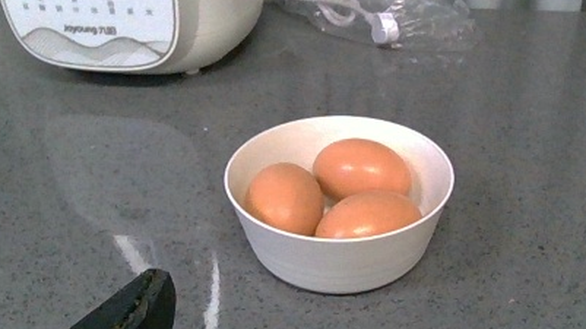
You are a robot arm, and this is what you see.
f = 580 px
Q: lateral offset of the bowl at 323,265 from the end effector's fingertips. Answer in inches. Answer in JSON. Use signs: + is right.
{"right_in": -0.8}
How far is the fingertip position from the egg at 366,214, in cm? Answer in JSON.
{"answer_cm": 17.6}
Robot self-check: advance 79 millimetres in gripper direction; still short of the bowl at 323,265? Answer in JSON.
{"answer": true}
